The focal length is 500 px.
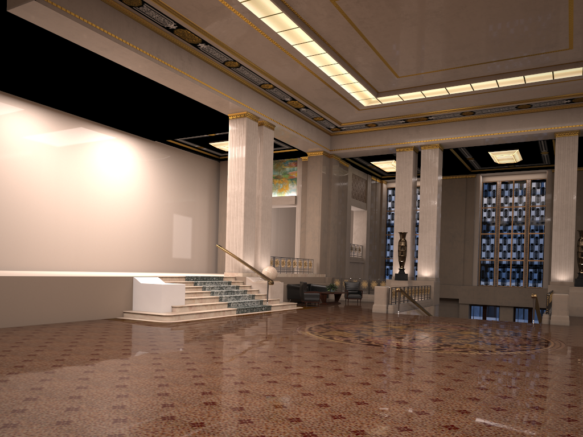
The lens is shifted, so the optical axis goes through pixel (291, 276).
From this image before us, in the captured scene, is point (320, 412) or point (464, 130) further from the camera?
point (464, 130)

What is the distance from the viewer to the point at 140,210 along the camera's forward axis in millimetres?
20015

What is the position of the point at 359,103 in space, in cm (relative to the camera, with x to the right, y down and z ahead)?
(246, -623, 1813)

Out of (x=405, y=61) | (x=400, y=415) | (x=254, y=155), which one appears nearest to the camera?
(x=400, y=415)

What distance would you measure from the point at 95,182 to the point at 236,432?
647 inches

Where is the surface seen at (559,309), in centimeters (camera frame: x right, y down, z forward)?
(695, 87, 1298)

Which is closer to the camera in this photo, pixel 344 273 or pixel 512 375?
pixel 512 375

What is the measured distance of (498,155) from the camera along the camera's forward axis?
2124 cm

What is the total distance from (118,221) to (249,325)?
1034 centimetres

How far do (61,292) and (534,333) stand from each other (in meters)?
10.2

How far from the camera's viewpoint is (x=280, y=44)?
44.3 feet

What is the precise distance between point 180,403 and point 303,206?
61.3 ft

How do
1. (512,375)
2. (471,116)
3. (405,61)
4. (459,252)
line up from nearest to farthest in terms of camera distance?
(512,375)
(405,61)
(471,116)
(459,252)

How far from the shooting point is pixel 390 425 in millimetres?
4038

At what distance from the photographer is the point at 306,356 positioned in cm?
717

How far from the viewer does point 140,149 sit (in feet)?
65.3

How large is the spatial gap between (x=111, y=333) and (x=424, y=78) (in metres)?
12.5

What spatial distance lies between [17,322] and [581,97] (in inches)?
701

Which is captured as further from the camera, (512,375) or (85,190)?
(85,190)

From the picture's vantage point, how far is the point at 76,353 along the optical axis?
22.6 feet

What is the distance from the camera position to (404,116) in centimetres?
1933

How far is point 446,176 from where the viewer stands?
26066 millimetres

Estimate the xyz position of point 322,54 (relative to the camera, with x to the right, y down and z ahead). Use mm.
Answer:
(873, -6227, 14116)
